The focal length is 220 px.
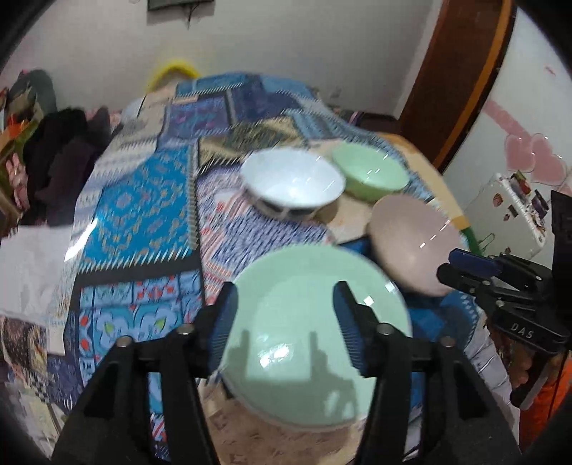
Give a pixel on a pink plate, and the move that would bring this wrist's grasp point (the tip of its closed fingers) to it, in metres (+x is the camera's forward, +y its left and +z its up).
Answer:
(414, 243), offset (0.151, -0.187, 0.017)

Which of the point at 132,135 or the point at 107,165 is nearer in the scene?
the point at 107,165

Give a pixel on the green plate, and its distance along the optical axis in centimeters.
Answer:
(315, 336), 19.5 centimeters

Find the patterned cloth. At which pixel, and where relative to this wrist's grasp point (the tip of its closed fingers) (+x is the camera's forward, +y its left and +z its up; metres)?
(142, 214), offset (0.150, 0.218, 0.060)

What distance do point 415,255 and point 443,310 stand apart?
9.0cm

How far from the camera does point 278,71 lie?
1233 mm

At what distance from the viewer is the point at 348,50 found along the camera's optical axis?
121.3 cm

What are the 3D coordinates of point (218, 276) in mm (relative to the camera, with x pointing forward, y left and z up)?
(228, 74, -49)

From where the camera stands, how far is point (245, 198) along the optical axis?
0.30 metres

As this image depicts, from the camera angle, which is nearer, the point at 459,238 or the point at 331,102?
the point at 459,238

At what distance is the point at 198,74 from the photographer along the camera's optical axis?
103.8 centimetres

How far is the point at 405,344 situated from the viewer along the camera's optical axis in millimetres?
63

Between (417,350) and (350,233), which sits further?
(350,233)

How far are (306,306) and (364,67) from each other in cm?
195.5

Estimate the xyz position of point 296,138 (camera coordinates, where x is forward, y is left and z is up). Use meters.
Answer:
(0.458, -0.022, 0.205)

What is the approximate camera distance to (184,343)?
0.215 ft

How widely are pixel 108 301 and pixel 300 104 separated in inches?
24.62

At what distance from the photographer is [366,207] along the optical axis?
0.32 metres

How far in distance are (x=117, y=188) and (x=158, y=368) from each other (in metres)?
0.36

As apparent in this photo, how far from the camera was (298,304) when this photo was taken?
0.695ft
